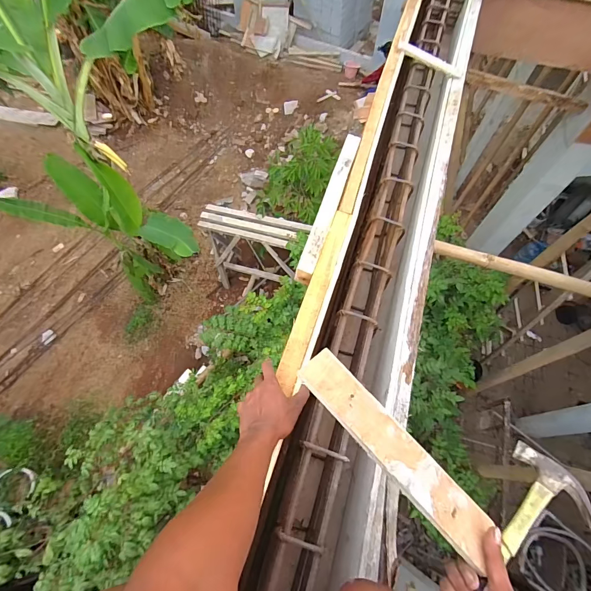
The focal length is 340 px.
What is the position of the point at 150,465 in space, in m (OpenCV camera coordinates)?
(-0.707, 0.829, 1.652)

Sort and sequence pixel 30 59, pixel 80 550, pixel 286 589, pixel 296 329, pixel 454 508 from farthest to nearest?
pixel 30 59, pixel 80 550, pixel 286 589, pixel 296 329, pixel 454 508

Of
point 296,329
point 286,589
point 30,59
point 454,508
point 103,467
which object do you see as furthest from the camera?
point 30,59

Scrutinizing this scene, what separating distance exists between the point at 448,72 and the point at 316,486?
1.25m

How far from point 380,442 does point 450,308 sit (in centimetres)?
171.2

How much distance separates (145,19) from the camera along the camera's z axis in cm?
191.5

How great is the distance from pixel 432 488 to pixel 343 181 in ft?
2.13

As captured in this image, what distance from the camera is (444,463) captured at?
1946 millimetres

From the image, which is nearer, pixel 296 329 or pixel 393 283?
pixel 296 329

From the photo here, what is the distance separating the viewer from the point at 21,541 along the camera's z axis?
151.6 cm

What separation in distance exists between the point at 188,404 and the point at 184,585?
1897mm

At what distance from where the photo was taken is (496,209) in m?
2.46

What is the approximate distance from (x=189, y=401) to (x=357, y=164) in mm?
1725

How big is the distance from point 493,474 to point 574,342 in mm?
823

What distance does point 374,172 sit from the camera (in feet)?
4.30

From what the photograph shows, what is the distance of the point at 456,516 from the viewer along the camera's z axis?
454 millimetres

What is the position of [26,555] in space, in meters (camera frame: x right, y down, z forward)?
(-1.163, 1.126, 1.464)

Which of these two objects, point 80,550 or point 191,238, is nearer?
point 80,550

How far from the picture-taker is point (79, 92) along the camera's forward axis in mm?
2084

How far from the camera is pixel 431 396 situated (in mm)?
1767

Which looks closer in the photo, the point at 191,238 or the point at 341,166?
the point at 341,166

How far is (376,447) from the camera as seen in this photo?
47.5 cm

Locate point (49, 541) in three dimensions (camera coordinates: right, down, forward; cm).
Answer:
(-111.2, 111.2, 153.0)
